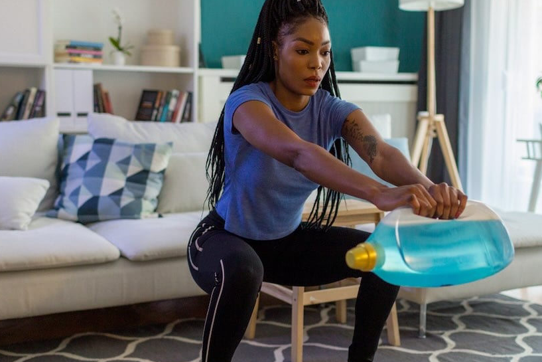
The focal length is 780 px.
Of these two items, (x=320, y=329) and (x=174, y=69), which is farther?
(x=174, y=69)

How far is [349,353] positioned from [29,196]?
1436 millimetres

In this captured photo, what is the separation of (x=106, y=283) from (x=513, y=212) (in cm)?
181

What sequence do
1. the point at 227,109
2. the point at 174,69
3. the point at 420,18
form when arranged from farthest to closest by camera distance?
the point at 420,18 → the point at 174,69 → the point at 227,109

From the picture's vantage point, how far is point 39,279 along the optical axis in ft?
8.53

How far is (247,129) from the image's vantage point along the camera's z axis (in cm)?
177

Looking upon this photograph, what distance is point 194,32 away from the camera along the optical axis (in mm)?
4373

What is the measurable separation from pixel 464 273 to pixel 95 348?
166cm

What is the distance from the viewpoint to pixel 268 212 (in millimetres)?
2015

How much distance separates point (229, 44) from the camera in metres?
4.83

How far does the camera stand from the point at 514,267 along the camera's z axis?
9.78 feet

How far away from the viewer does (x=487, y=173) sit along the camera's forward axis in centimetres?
480

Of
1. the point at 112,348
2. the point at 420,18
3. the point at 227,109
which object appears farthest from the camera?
the point at 420,18

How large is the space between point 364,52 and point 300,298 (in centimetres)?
280

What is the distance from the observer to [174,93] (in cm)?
442

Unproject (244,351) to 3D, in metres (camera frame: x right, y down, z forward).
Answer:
(-0.09, 0.58, 2.66)

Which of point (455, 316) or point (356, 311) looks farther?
point (455, 316)

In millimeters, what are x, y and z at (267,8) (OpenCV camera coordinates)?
(-10, -432, 1953)

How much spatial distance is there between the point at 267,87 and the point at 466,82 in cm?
324

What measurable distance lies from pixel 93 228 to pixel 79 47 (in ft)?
4.75

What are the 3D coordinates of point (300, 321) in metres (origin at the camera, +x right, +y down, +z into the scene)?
(0.10, 0.46, 2.53)

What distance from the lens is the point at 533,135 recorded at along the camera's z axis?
452 cm

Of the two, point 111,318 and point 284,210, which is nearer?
point 284,210
